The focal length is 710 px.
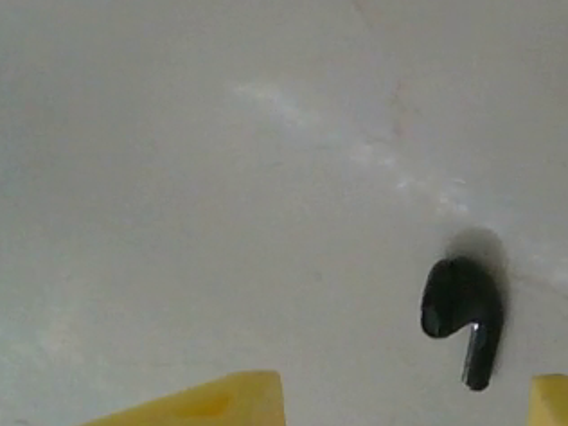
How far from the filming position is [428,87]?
5.26 inches

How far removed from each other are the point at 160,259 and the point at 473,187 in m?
0.090

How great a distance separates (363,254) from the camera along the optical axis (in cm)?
15.8

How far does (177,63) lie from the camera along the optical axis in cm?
16.3

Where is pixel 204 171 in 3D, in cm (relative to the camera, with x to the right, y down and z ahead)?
(-1.8, -1.0, 17.2)

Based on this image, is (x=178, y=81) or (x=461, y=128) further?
(x=178, y=81)

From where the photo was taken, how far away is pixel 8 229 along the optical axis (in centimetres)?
22.1

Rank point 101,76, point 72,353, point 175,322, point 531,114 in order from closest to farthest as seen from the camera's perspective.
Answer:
point 531,114
point 101,76
point 175,322
point 72,353

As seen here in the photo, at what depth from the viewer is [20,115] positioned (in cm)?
19.8

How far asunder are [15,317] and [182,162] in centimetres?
9.7

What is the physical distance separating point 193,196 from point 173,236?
0.015 meters

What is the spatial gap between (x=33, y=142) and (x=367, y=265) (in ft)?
0.325

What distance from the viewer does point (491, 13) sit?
0.398 feet

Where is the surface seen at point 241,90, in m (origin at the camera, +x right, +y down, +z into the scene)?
(-0.009, -0.027, 0.157)

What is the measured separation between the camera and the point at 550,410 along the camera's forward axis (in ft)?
0.258

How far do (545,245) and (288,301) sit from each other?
0.066 m

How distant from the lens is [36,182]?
0.206 m

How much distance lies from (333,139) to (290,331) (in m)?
0.054

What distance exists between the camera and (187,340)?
200 millimetres

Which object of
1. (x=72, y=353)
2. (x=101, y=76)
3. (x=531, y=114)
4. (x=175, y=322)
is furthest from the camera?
(x=72, y=353)

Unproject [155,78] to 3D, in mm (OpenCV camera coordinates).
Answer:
(-29, -32, 168)

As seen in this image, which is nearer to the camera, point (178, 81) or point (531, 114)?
point (531, 114)
